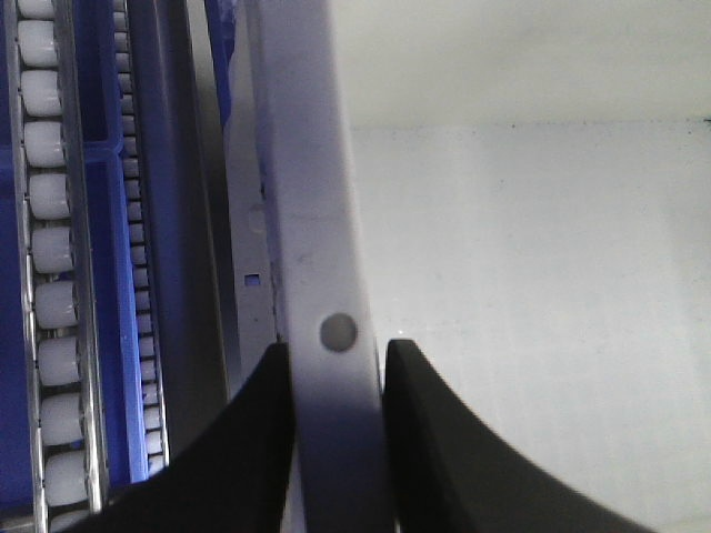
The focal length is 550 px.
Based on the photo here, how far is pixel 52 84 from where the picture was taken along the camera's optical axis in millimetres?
317

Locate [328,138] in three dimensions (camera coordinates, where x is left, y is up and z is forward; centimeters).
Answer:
(0.2, 1.9, 10.2)

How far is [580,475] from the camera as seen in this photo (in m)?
0.317

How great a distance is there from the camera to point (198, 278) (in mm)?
316

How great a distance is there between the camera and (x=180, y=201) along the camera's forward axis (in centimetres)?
32.4

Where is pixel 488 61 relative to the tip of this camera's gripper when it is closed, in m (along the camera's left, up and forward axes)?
(-0.072, 0.118, 0.148)

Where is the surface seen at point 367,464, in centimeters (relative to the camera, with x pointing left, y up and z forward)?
(-0.5, -3.8, 9.3)

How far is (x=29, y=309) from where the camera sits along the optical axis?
29.4 cm

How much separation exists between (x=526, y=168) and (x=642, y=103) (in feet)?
0.259

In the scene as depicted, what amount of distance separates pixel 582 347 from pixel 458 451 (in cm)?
29.2

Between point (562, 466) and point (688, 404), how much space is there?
98mm

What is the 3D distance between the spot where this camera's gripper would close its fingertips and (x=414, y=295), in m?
0.200

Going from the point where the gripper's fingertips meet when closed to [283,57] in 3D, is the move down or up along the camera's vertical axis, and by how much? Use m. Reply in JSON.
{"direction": "up", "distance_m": 0.065}

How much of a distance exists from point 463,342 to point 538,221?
0.295ft

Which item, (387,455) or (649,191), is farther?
(649,191)

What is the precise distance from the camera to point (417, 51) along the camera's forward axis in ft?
0.820

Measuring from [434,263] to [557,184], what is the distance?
9.8 cm

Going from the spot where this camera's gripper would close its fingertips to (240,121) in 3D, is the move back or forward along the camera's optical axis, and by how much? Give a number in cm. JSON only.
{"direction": "forward", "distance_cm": 11.3}

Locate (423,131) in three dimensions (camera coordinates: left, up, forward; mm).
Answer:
(-51, 67, 332)

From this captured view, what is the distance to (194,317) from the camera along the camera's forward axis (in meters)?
0.312

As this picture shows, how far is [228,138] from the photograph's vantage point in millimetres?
272

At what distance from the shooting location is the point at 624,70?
0.965 ft

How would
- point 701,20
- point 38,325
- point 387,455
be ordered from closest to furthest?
point 387,455 → point 701,20 → point 38,325

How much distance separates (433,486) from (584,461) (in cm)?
29.1

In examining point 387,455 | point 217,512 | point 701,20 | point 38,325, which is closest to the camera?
point 217,512

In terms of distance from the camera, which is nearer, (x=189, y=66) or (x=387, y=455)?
(x=387, y=455)

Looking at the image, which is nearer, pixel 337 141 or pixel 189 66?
pixel 337 141
